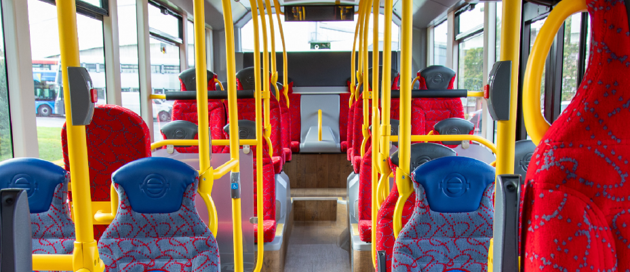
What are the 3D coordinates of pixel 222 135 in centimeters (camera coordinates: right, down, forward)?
(-90, 0, 478)

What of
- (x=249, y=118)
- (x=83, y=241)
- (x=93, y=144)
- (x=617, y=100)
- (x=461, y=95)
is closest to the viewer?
(x=617, y=100)

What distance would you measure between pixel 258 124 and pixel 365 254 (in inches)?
48.5

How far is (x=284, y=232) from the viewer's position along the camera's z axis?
12.9 ft

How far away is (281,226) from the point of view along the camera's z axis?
383 cm

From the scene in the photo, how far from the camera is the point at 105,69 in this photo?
194 inches

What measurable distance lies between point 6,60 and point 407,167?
104 inches

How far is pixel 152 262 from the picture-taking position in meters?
1.70

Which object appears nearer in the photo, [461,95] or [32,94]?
[32,94]

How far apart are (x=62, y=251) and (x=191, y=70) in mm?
3679

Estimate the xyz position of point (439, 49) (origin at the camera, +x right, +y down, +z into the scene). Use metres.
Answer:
(2.10, -1.48, 8.91)

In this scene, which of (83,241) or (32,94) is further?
(32,94)

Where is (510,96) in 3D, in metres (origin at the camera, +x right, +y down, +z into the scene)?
(0.33, -0.07, 0.90)

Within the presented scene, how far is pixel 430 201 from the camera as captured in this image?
5.89ft

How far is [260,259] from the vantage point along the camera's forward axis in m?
3.06

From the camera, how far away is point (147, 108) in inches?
239

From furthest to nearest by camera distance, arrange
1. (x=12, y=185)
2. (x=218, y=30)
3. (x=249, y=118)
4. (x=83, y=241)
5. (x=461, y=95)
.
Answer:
(x=218, y=30)
(x=249, y=118)
(x=461, y=95)
(x=12, y=185)
(x=83, y=241)

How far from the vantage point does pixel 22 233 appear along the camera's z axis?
69 cm

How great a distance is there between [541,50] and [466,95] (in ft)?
10.1

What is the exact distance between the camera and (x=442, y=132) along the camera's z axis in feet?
11.7

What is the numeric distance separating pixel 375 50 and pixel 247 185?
4.37ft

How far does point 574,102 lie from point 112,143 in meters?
2.20
